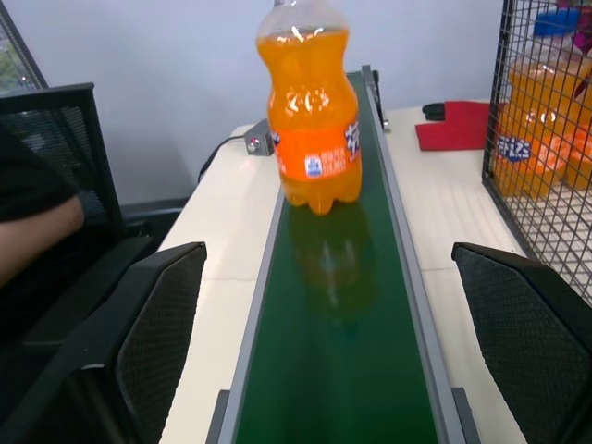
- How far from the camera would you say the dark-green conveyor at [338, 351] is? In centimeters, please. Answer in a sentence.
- The z-distance from the camera to the dark-green conveyor at [338, 351] is 17 cm.
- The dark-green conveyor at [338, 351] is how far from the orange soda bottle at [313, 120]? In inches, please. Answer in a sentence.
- The segment joining the orange soda bottle at [313, 120] and the dark-green conveyor at [338, 351] has a length of 6 in.
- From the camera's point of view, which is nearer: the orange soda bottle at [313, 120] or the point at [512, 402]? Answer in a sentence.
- Between the orange soda bottle at [313, 120] and the point at [512, 402], the one closer to the camera is the point at [512, 402].
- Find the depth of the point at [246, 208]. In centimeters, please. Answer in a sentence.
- The range from the camera to the point at [246, 208] is 46 cm.
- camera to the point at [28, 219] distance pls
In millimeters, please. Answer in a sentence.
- The distance from the camera to the point at [28, 219] is 522 mm.
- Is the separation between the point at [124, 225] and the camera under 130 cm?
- Yep.
